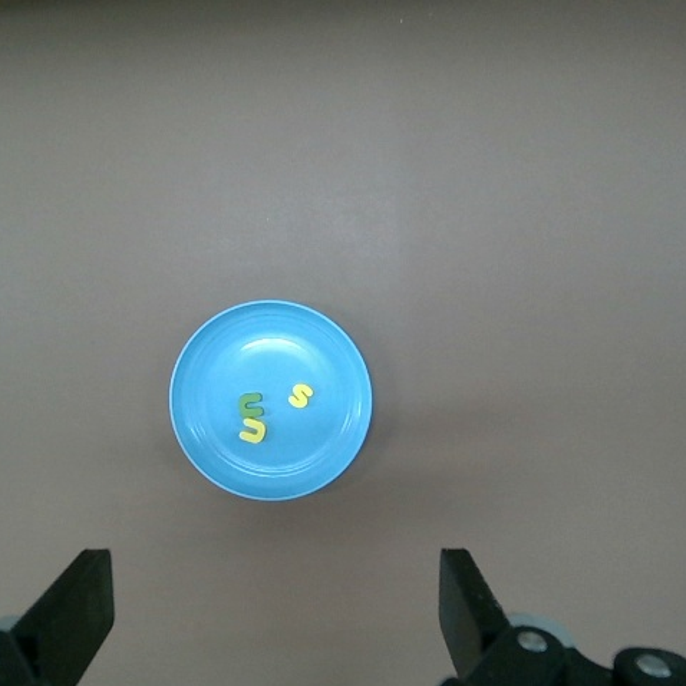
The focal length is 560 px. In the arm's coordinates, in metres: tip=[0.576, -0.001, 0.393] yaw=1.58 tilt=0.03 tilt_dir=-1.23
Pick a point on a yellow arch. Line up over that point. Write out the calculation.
Yellow arch: pixel (254, 428)
Going straight down, the gripper lands at: (316, 373)
Offset right in the picture ≈ -0.063 m
Offset up in the picture ≈ -0.054 m
Picture right, in the arm's axes = (cos(yaw), sin(yaw)) = (cos(1.58), sin(1.58)) = (-0.009, 1.000)
Picture up, in the arm's axes = (-sin(yaw), cos(yaw)) = (-1.000, -0.009)
Move = offset right × picture right + offset up × picture up = -0.063 × (-0.009, 1.000) + (-0.054) × (-1.000, -0.009) = (0.055, -0.063) m
New position = tip + move = (0.576, -0.001) + (0.055, -0.063) = (0.631, -0.064) m
Length of the move = √(0.055² + (-0.063)²) = 0.084 m
Lined up before moving (within 0.02 m)? 0.084 ≥ 0.02, so no
